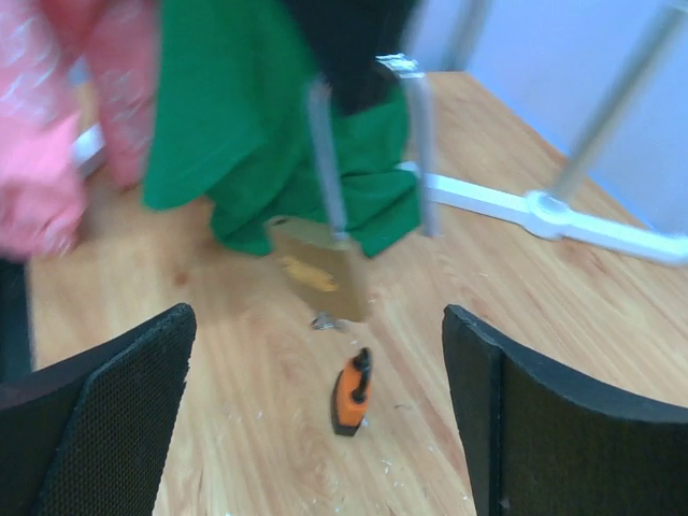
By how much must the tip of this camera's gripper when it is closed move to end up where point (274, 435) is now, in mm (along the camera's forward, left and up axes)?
(182, 42, -109)

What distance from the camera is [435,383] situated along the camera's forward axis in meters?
0.389

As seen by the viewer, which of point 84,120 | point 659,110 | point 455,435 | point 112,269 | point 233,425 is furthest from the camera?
point 659,110

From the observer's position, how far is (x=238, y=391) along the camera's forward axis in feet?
1.143

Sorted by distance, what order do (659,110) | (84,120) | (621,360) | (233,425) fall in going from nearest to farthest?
(233,425), (621,360), (84,120), (659,110)

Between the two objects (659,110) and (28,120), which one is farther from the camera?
(659,110)

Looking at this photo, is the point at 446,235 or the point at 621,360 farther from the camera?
the point at 446,235

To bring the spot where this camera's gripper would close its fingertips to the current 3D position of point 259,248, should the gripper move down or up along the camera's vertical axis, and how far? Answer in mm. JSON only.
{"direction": "up", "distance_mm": 27}

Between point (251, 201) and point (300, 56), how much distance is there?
13.5 cm

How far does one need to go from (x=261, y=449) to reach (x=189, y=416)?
57mm

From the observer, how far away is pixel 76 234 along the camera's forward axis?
0.417m

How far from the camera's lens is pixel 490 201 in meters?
0.552

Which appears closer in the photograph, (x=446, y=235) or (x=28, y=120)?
(x=28, y=120)

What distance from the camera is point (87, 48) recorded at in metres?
0.384

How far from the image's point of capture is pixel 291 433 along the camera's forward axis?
33.6cm

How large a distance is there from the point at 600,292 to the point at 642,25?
357mm

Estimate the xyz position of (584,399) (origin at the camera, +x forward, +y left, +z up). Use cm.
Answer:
(7.4, -3.8, -2.3)

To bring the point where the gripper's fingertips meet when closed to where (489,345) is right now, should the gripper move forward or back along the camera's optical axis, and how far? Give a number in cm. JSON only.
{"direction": "back", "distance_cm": 4.4}

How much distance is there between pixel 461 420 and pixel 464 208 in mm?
462

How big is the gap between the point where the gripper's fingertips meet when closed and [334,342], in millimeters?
253

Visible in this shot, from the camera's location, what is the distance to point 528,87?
2.476ft

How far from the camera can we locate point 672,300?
527 millimetres

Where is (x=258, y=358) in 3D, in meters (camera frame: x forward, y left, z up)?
(0.371, 0.069, -0.081)

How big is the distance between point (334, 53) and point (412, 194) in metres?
0.374

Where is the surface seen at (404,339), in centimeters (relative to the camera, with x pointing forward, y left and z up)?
(41.4, -5.4, -7.2)

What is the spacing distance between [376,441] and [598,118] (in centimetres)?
37.9

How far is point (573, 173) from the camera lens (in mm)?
509
